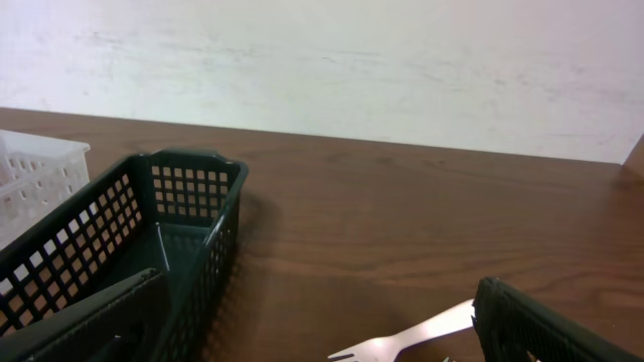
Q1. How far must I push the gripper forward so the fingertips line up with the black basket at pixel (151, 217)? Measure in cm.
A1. Around 24 centimetres to go.

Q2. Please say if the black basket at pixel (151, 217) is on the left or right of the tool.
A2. From what I can see, left.

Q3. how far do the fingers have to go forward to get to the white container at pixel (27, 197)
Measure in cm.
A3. I'd say 17 centimetres.

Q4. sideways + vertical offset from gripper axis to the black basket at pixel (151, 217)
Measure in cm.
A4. To line the gripper up with the black basket at pixel (151, 217) in its own frame, it should move 19 centimetres to the left and 12 centimetres down.

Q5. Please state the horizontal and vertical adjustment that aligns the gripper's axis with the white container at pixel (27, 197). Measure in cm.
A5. It's 25 centimetres to the left and 6 centimetres down.

